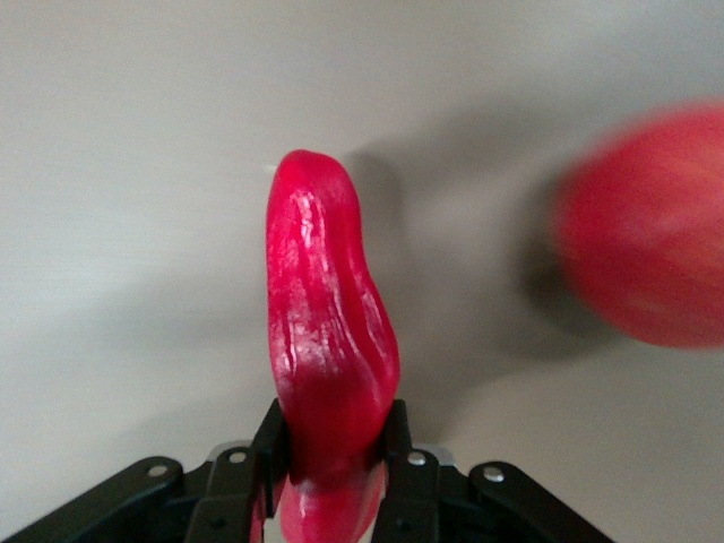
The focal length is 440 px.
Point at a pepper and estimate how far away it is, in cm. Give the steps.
Pixel: (333, 344)
Endpoints: (269, 350), (395, 341)
Apparent span = √((395 - 269)² + (350 - 341)²) = 126 px
True span ≈ 3.8 cm
Distance from the camera = focal length × true span / apparent span = 440 × 3.8 / 126 = 13.3 cm
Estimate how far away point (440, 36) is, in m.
0.163
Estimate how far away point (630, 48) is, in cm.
16.3
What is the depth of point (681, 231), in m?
0.112
